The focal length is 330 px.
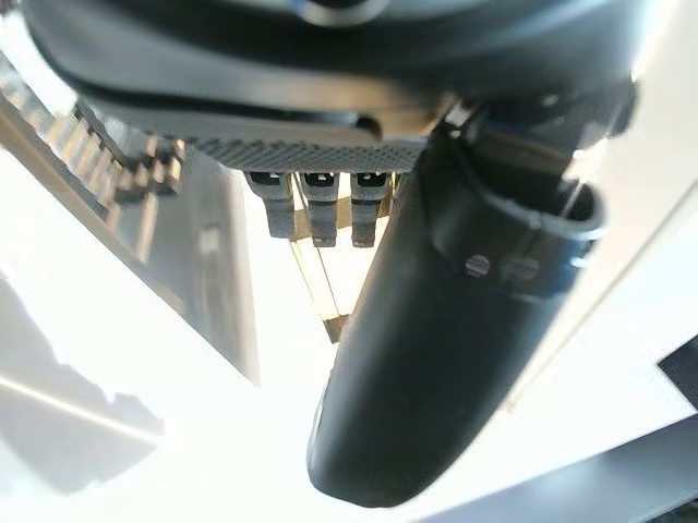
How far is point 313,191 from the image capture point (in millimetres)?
143

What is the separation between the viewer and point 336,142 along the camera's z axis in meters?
0.06

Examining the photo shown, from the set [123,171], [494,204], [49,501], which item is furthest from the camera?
[123,171]

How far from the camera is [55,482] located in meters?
0.11

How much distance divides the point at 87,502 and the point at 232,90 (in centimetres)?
15.3

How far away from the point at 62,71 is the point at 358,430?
85mm

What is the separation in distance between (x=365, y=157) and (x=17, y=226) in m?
0.12

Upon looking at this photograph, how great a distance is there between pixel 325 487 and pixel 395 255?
71 millimetres

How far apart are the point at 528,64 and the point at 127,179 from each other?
393 mm

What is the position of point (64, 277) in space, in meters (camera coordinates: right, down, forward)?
(-0.110, 0.001, 0.122)

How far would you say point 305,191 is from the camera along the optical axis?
14.4 centimetres

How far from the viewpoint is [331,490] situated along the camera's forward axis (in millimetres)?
92

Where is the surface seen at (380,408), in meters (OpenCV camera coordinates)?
(0.003, 0.030, 0.074)

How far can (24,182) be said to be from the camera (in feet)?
0.36

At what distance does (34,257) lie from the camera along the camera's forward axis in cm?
11.2

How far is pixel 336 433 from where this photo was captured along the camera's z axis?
83mm

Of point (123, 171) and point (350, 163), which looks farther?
point (123, 171)

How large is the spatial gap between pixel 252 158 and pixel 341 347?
0.05 meters

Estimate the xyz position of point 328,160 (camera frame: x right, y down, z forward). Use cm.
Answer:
(-0.9, -2.7, 7.8)

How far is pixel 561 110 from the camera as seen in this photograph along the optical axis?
0.151ft

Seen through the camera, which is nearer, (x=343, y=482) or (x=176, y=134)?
(x=176, y=134)

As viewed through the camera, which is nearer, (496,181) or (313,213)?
(496,181)

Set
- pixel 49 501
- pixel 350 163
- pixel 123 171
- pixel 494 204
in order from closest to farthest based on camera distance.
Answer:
pixel 494 204 → pixel 350 163 → pixel 49 501 → pixel 123 171
